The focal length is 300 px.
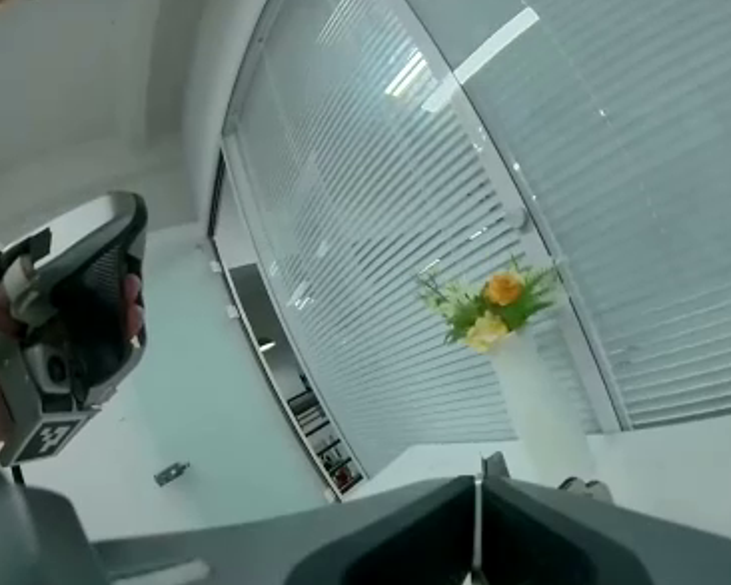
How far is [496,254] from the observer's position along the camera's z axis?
18.63 inches

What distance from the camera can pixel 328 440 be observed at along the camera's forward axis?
231.4cm

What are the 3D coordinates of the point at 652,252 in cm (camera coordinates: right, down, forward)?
(35.5, -6.6, 27.1)

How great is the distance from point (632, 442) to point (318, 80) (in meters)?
1.098

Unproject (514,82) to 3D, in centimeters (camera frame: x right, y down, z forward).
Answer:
(19.8, -33.0, 38.0)

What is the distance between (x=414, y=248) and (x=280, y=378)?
19.579 feet

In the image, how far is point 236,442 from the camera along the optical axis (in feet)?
6.010

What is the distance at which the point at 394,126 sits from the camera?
611 millimetres

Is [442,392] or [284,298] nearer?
[442,392]

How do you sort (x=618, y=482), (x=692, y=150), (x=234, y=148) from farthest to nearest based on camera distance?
(x=234, y=148) > (x=618, y=482) > (x=692, y=150)

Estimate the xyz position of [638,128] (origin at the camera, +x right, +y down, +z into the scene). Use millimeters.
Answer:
(313, -224, 254)

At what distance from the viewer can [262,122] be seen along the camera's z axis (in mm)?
1150

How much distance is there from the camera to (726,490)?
11.8 centimetres

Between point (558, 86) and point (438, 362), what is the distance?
0.560 meters

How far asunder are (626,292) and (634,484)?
0.264 m

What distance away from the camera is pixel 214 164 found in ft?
5.638

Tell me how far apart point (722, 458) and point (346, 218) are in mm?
880

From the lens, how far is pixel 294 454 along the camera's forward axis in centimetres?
191.4

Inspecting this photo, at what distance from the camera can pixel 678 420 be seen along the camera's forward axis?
0.250m

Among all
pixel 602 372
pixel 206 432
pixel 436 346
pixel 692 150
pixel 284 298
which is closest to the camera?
pixel 692 150

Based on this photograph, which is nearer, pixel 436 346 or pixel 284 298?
pixel 436 346

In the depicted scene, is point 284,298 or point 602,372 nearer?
point 602,372

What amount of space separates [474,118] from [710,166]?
0.348 meters
